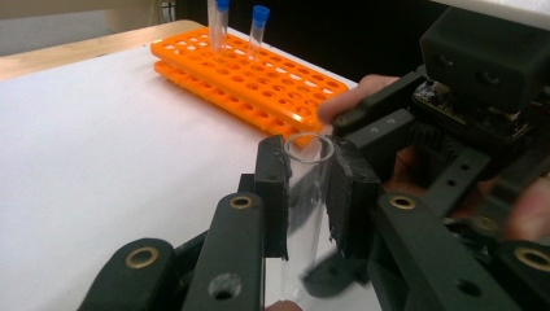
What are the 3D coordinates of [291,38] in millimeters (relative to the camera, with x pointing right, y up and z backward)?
(66, 478, -1143)

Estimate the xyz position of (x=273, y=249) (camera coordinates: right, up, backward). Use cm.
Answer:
(-0.1, -3.0, -8.9)

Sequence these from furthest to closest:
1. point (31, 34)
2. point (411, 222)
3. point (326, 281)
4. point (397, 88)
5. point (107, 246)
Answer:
point (31, 34) > point (107, 246) > point (397, 88) > point (326, 281) > point (411, 222)

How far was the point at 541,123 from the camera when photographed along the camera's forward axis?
0.376 feet

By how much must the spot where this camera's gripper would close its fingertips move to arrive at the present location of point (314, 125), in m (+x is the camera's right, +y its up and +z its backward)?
(0.032, 0.039, -0.182)

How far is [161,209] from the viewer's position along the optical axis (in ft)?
0.79

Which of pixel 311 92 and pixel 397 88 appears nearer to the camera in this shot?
pixel 397 88

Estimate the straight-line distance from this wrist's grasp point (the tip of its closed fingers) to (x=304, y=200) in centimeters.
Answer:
1.9

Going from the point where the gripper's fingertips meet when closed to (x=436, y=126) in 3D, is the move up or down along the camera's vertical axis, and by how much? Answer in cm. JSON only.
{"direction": "up", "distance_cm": 2.2}

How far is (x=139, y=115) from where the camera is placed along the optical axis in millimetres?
324

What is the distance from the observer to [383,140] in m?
0.14

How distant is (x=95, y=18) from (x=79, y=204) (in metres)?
2.32

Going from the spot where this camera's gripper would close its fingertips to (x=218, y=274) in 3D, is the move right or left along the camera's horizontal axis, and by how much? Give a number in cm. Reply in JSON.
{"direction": "left", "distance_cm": 2.0}

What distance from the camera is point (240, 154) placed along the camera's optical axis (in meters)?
0.31

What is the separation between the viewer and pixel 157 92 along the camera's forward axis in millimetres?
365

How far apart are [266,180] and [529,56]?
0.355 ft

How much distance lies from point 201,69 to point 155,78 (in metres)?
0.10

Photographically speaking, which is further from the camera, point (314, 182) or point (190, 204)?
point (190, 204)

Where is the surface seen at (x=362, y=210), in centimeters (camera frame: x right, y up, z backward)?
(2.5, -1.6, -8.1)

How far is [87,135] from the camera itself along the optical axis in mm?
286

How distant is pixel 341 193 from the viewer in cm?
8.6

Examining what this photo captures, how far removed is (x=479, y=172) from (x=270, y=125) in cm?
22.9

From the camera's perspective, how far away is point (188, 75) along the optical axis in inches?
14.49

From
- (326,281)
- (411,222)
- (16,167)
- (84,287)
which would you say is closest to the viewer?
(411,222)

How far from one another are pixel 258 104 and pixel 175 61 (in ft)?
0.41

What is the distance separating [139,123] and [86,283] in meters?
0.18
